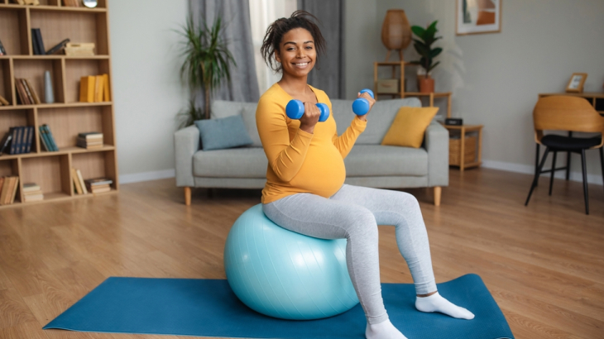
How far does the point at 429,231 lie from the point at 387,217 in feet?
4.43

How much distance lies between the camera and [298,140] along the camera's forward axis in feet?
5.94

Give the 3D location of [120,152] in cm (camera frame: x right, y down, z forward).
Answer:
(-166, -16, 500)

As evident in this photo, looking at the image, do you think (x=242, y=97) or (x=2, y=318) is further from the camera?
(x=242, y=97)

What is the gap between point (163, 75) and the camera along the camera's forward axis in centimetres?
512

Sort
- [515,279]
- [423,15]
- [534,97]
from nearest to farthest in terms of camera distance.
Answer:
[515,279]
[534,97]
[423,15]

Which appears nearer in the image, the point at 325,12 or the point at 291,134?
the point at 291,134

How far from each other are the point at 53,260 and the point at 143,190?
5.99 ft

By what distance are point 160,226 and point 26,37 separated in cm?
192

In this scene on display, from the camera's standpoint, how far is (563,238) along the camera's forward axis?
3.10 m

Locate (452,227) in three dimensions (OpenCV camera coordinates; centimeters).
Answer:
(93, 36, 338)

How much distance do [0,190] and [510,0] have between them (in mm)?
4682

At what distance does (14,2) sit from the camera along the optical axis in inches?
160

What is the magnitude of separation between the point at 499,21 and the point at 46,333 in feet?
15.5

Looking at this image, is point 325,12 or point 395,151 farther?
point 325,12

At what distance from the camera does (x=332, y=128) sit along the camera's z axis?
210 cm

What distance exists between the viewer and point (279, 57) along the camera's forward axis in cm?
202

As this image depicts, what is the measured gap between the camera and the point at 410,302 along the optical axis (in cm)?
221

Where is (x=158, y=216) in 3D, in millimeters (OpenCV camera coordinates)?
(-991, 323, 3773)

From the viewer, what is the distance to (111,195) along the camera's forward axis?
14.7 feet

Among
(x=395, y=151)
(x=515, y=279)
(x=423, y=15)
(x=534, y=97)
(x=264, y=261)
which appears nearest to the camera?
(x=264, y=261)

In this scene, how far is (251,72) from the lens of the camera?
5531 millimetres

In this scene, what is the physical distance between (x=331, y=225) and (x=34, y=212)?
2896 mm
